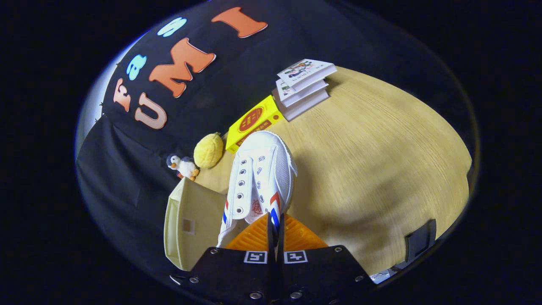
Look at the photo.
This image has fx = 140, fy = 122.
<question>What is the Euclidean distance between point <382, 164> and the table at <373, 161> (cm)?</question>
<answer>2.0 centimetres</answer>
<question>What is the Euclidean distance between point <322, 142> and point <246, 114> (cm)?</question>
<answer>42.7 centimetres</answer>
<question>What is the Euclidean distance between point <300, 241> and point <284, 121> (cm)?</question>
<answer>41.2 centimetres</answer>
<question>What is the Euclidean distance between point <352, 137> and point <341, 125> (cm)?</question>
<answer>5.2 centimetres</answer>
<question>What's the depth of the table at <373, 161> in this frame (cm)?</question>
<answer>19.6 centimetres</answer>
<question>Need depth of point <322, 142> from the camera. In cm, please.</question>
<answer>29.5 centimetres</answer>
